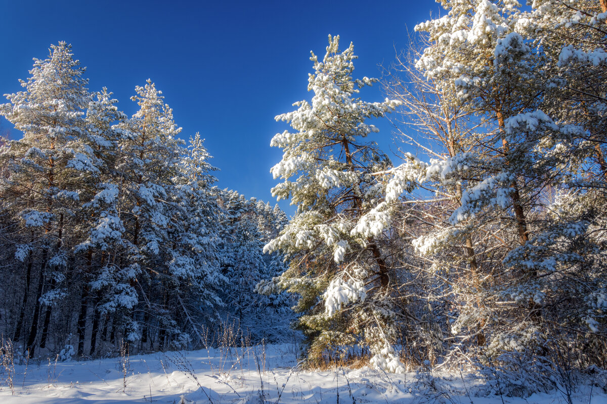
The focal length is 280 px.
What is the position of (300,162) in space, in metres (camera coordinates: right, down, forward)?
(-0.09, -1.12, 8.02)

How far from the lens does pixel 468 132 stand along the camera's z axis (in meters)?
7.52

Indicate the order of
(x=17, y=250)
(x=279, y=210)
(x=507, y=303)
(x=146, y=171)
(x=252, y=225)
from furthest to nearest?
(x=279, y=210)
(x=252, y=225)
(x=146, y=171)
(x=17, y=250)
(x=507, y=303)

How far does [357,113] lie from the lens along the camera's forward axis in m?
8.66

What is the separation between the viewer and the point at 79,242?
1339cm

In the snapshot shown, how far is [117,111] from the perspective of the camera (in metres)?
14.2

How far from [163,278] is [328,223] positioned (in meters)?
10.4

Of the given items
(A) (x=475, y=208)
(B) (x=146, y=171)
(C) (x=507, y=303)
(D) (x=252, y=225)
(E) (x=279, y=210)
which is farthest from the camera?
(E) (x=279, y=210)

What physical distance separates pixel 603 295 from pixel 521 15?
6426mm

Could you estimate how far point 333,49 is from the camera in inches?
361

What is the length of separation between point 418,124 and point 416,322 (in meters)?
5.56

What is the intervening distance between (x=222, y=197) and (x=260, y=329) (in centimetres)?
1208

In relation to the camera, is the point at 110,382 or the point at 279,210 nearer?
the point at 110,382

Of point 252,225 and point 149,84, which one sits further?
point 252,225

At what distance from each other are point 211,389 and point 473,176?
7.17 m

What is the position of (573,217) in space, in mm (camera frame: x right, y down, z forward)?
(5661, 334, 5875)

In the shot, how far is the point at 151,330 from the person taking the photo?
16891 mm

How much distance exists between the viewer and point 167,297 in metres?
17.5

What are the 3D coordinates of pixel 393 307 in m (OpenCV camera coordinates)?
(2.57, 3.03, 8.02)

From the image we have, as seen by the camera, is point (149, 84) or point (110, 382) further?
point (149, 84)

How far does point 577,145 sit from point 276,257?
2204cm

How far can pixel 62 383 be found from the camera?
5734mm

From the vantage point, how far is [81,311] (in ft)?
41.7
